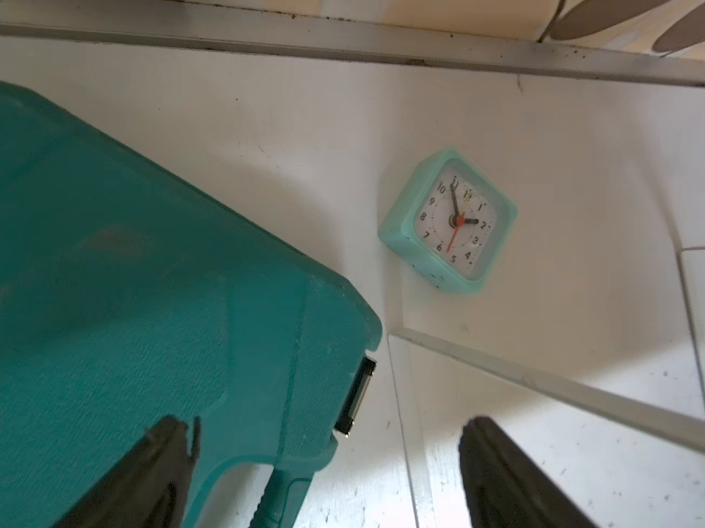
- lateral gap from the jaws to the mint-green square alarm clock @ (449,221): Right 7.0 cm
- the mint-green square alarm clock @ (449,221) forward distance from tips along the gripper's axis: 12.5 cm
